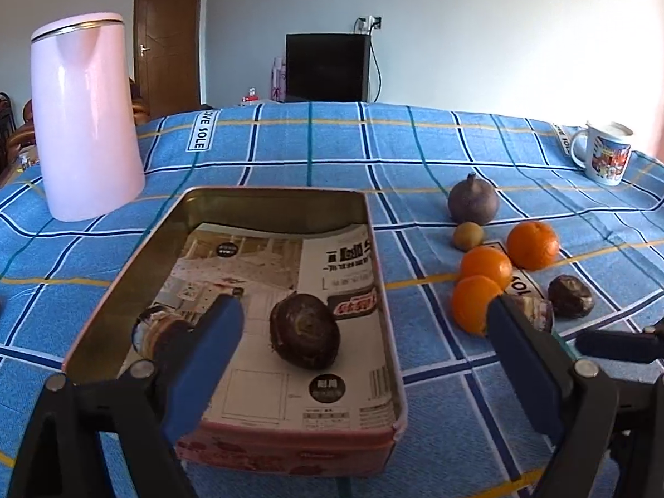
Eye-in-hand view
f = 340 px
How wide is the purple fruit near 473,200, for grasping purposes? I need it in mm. 50 mm.
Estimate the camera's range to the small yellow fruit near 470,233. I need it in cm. 27.9 cm.
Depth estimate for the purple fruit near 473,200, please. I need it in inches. 11.9 in.
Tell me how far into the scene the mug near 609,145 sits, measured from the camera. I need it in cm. 44.2 cm.
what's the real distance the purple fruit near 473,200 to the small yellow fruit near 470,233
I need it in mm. 39 mm.
